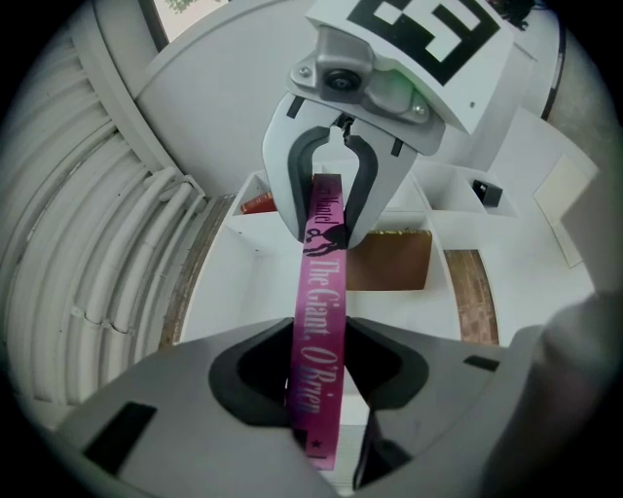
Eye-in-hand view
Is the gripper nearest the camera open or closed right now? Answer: Closed on an object
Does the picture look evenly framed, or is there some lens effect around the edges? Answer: Fisheye distortion with dark corners
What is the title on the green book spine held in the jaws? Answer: The spine is pink, not green, and it reads "The Giant, O'Brien".
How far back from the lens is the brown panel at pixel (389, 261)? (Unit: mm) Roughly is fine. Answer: Roughly 346 mm
